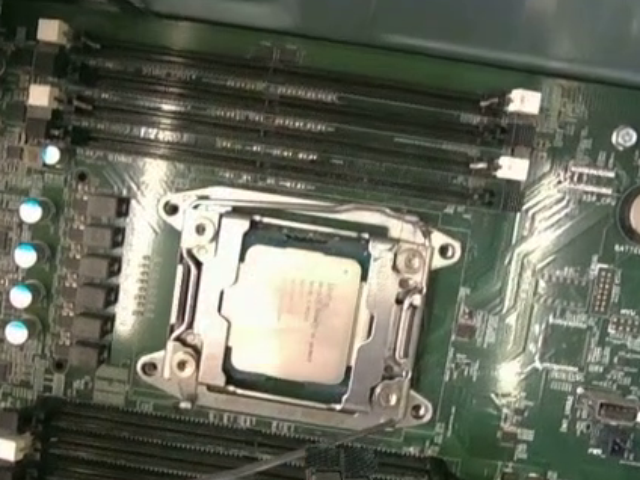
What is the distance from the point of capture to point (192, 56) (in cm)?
19.8

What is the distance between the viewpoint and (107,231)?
0.653 feet

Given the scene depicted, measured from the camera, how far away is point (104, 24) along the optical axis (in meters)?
0.200

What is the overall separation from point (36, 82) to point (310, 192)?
0.096 m

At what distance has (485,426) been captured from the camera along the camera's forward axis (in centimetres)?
21.1

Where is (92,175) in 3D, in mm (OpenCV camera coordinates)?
(-79, -22, 204)

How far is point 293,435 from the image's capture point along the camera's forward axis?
0.210 meters

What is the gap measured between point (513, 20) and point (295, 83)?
0.072m

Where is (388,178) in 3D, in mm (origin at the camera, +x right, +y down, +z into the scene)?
(23, -21, 203)

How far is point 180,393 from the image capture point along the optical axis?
20.7 cm

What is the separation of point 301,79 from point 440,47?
4.7 cm

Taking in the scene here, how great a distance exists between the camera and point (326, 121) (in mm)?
202

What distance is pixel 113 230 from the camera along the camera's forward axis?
201 mm

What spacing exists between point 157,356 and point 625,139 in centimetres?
17.7

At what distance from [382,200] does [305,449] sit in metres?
0.091

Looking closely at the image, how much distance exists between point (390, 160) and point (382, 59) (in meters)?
0.034

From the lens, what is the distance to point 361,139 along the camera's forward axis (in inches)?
7.94

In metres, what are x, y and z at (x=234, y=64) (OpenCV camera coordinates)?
(-0.029, -0.059, 0.199)
